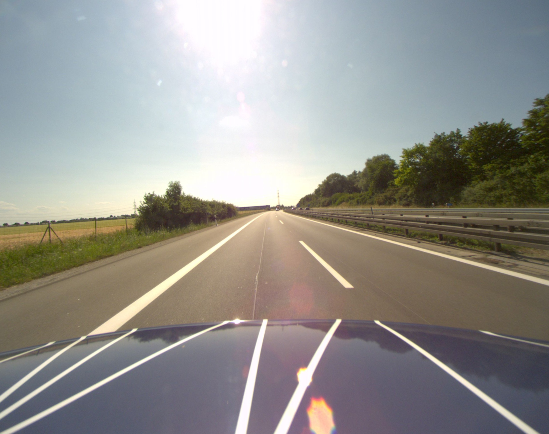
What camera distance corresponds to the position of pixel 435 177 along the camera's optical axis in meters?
36.4

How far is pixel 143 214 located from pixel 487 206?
33848 millimetres

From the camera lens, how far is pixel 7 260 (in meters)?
6.48

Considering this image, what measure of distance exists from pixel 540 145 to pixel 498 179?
150 inches

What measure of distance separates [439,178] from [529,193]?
14.3 m

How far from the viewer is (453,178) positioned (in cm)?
3179

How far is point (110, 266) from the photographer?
22.3 feet

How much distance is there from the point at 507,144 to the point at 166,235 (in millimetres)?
35165

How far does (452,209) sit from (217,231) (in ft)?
80.4

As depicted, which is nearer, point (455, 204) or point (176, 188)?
point (176, 188)

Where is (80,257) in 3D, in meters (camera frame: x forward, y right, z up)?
(7.50, -6.99, -1.44)

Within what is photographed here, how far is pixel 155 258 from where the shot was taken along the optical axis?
7.86 m

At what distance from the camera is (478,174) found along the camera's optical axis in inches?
1075

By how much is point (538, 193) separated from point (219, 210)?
34.4 m

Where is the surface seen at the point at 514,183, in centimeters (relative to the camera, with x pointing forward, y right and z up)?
(2210, 2316, 326)

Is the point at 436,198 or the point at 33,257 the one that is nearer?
the point at 33,257

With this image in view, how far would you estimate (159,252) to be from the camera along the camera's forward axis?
28.9 ft

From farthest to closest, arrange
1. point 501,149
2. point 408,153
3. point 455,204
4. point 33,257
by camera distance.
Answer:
point 408,153, point 455,204, point 501,149, point 33,257

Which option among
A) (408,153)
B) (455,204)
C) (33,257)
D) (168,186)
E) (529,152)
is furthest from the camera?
(408,153)

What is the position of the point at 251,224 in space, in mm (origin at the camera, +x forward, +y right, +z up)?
(22303, -2467, -803)

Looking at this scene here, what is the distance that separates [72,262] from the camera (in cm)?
705

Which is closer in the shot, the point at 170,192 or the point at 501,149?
the point at 170,192

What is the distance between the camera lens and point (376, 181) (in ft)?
183
